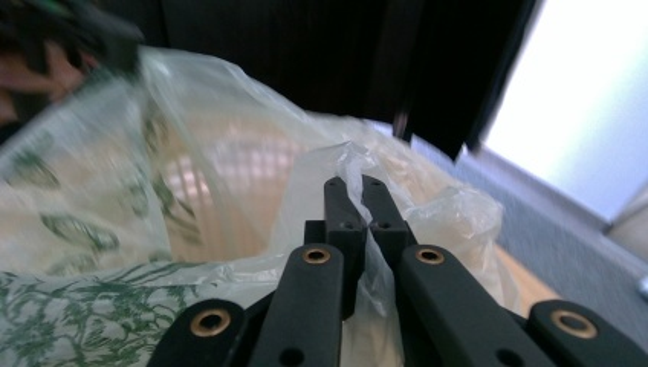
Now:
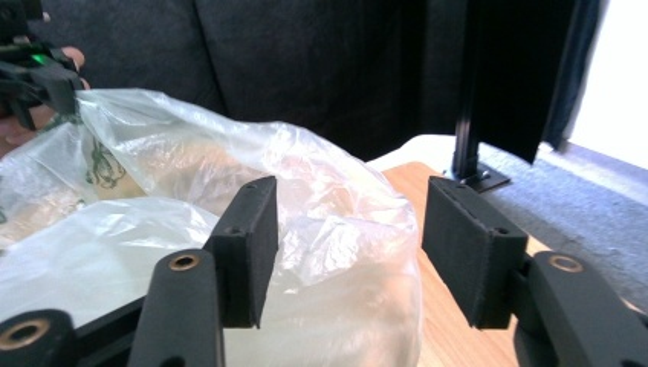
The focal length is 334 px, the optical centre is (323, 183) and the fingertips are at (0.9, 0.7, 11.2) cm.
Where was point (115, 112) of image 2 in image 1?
[188, 82]
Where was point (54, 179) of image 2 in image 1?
[105, 144]
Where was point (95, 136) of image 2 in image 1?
[155, 102]
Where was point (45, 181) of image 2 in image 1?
[95, 145]
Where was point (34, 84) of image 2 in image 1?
[81, 29]
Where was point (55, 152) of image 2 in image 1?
[112, 115]
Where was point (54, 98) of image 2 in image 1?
[112, 53]
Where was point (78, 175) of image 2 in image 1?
[134, 141]
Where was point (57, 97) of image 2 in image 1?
[116, 52]
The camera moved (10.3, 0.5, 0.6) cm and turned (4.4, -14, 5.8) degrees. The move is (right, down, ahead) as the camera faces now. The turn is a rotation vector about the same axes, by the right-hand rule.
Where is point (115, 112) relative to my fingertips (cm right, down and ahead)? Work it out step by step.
In image 1: (188, 82)
Lens distortion: small
Without the rotation = (188, 82) rotated by (-4.4, 14, -5.8) degrees = (270, 124)
Shift in x = 270 - 115 = 155 px
Pixels from centre = 270 - 323 = -53 px
Depth = (focal length × move right - pixels from centre × move ahead) / shift = (334 × 10.3 - (-53) × 0.6) / 155 = (3440.2 - (-31.8)) / 155 = 3472 / 155 = 22.4 cm
Right of the camera ≈ -14.1 cm
Down from the camera ≈ -4.8 cm
From the fingertips = (right, down, depth) - fingertips = (-14.1, -4.8, 22.4) - (0.9, 0.7, 11.2) = (-15.0, -5.5, 11.2) cm
Would closing now pinch that exact spot? no
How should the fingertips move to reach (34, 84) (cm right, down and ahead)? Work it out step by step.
In image 1: (81, 29)
Lens distortion: small
Without the rotation = (81, 29) rotated by (-4.4, 14, -5.8) degrees = (183, 94)
Shift in x = 183 - 34 = 149 px
Pixels from centre = 183 - 323 = -140 px
Depth = (focal length × move right - pixels from centre × move ahead) / shift = (334 × 10.3 - (-140) × 0.6) / 149 = (3440.2 - (-84)) / 149 = 3524.2 / 149 = 23.7 cm
Right of the camera ≈ -20.8 cm
Down from the camera ≈ -7.0 cm
From the fingertips = (right, down, depth) - fingertips = (-20.8, -7.0, 23.7) - (0.9, 0.7, 11.2) = (-21.7, -7.7, 12.5) cm
Would closing now pinch that exact spot? no
